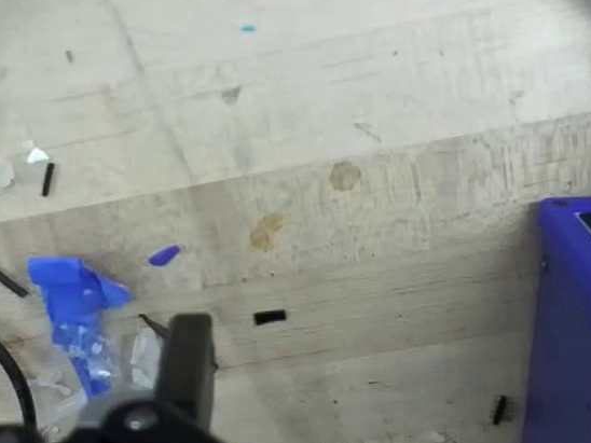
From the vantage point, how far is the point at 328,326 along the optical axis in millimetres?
346

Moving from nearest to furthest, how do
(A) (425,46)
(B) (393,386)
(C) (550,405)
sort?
(A) (425,46)
(C) (550,405)
(B) (393,386)

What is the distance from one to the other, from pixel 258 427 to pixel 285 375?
0.104ft

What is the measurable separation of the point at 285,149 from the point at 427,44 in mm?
66

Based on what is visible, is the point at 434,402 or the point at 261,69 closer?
the point at 261,69

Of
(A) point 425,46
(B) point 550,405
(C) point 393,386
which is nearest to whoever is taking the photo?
(A) point 425,46

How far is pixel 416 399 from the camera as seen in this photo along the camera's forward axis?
1.187 ft

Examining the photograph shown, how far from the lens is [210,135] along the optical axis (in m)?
0.31

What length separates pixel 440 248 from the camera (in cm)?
33.1

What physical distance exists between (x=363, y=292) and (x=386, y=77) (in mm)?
93

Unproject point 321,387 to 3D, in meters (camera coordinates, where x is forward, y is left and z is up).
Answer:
(0.358, -0.012, -0.076)

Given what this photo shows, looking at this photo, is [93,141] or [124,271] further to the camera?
[124,271]

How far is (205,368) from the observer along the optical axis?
13.4 cm

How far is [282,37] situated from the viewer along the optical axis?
0.30 meters

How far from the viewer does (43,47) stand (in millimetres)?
297

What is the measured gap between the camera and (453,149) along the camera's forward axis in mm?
314

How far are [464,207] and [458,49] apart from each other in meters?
0.06

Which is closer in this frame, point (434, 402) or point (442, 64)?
point (442, 64)

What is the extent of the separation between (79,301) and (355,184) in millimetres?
124

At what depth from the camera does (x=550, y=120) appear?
0.31m

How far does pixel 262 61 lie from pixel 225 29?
0.02 metres

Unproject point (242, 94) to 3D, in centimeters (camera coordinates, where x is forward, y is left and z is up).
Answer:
(30.5, 2.1, 4.8)

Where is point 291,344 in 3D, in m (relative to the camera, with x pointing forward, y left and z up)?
(0.349, 0.002, -0.055)
